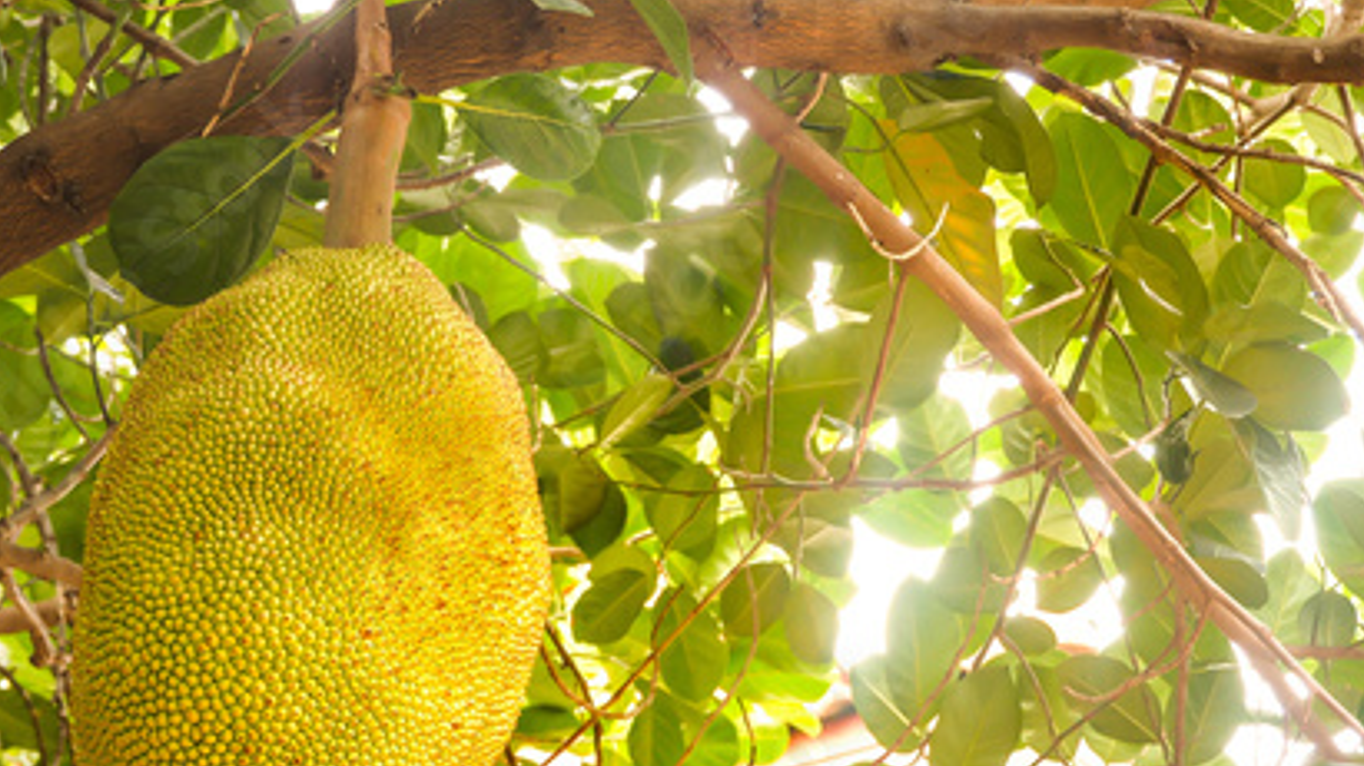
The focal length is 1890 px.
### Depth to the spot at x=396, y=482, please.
1.05 metres

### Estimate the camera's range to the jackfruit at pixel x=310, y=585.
1.00 metres

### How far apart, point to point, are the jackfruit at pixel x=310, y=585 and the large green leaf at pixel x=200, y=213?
0.23 metres

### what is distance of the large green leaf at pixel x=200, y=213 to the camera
1.07 metres

